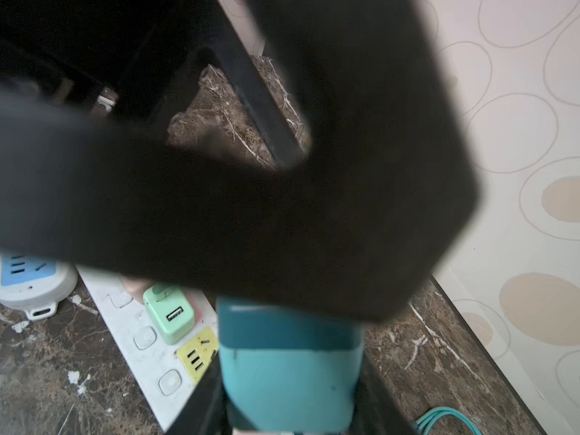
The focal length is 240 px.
Q1. Quick one: depth of the point at [491, 65] in inches?
A1. 13.8 in

Q2. Give the depth of the teal plug @ [289, 368] relative to the camera. In inches, please.
A2. 2.6 in

Q3. Estimate the distance between the camera and the point at [485, 405]. In inches, please.
A3. 13.8 in

Q4. Who is nearer to the camera, the point at [523, 131] or the point at [43, 391]?
A4. the point at [43, 391]

